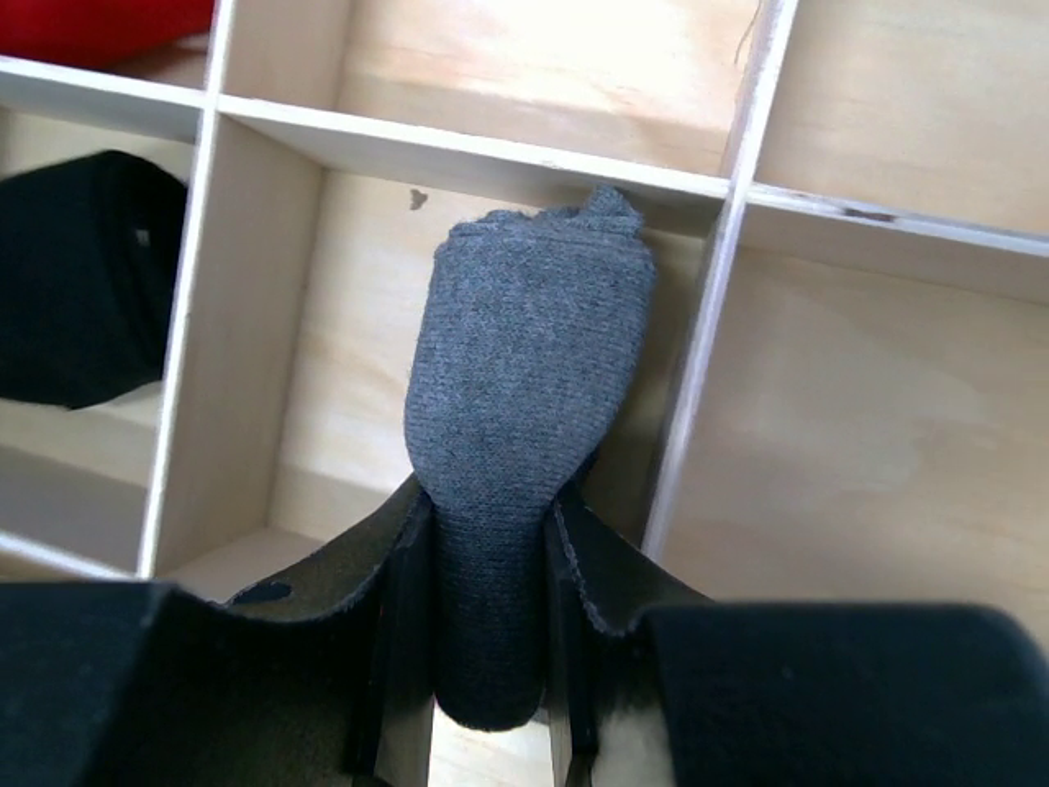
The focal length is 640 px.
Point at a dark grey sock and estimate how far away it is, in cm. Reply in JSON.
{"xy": [536, 307], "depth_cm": 10.9}
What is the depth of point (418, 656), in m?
0.100
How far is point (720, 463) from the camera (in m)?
0.163
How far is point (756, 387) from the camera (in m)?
0.160
